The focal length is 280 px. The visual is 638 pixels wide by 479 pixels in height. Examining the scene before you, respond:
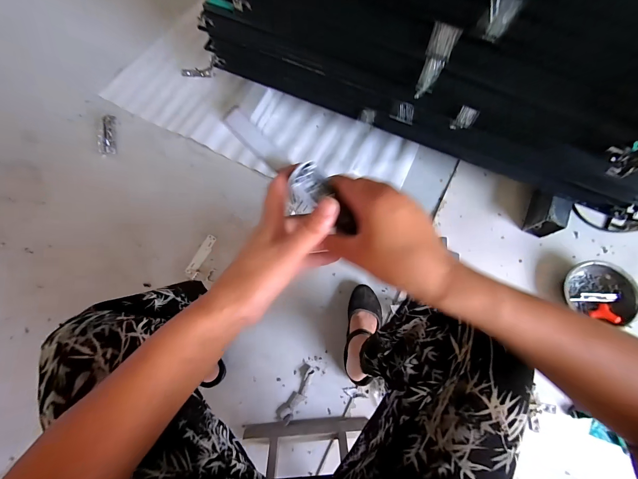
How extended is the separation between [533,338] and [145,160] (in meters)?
1.104

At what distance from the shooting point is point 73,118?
3.254 feet

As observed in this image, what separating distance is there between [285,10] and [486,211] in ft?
2.653

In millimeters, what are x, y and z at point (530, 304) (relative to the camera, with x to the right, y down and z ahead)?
(163, 50, 214)

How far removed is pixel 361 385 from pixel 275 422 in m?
0.239

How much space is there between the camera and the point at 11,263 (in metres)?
0.837

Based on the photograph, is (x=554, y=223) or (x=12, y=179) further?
(x=12, y=179)

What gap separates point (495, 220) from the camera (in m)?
0.884

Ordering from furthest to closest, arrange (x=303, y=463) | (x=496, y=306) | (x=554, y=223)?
1. (x=554, y=223)
2. (x=303, y=463)
3. (x=496, y=306)

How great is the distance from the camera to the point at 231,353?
757 millimetres

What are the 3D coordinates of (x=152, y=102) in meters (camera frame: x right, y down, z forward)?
(-0.612, -0.504, 1.023)

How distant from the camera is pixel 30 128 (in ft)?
3.208

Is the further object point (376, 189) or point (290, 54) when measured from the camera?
point (290, 54)

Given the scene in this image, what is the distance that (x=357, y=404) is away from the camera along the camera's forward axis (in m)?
0.724

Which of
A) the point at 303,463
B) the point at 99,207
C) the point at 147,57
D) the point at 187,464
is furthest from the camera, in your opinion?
the point at 147,57

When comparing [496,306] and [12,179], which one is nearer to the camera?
[496,306]

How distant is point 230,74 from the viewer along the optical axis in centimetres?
100.6

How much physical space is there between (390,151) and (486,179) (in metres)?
0.335

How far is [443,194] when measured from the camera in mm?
918

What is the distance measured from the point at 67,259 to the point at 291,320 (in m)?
0.704

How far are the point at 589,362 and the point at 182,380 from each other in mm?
296

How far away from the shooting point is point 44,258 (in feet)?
2.733

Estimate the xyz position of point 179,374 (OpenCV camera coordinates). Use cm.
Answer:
(-10.3, 10.0, 20.5)
